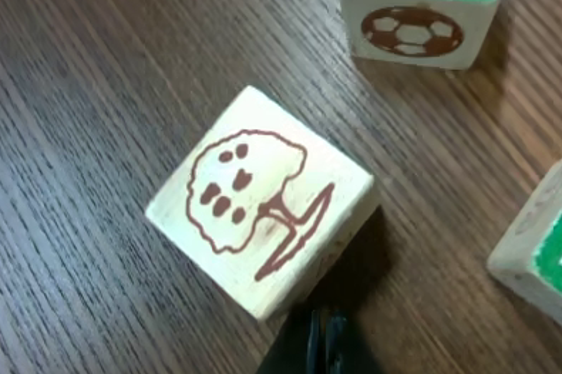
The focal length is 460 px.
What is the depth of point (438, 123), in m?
0.107
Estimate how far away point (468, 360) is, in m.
0.095
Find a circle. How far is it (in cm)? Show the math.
Location: (413, 31)
Edge pixels: (362, 31), (463, 31)
Size in the image = 463 - 362 = 101 px
Real size ≈ 2.1 cm
Distance = focal length * real size / size in the image = 460 * 2.1 / 101 = 9.6 cm
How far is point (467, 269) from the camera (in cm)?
9.9
